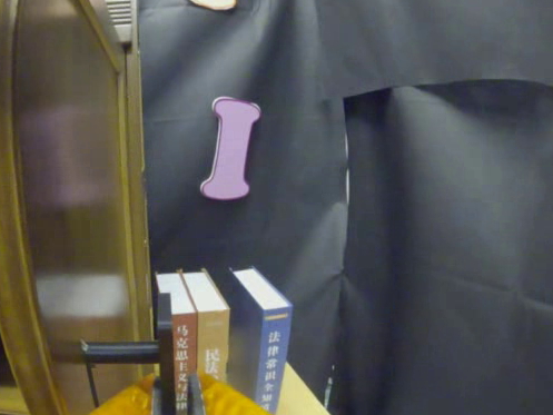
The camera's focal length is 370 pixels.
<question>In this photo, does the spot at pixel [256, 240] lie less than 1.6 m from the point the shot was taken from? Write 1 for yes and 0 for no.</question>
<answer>1</answer>
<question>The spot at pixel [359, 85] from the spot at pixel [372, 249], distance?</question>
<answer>approx 0.545 m</answer>
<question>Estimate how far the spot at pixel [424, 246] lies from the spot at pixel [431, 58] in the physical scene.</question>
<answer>0.483 m or so.</answer>
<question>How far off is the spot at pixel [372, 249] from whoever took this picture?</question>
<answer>It's about 1.077 m away.</answer>
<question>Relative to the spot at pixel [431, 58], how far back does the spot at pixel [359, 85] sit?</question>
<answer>About 0.256 m further away.</answer>
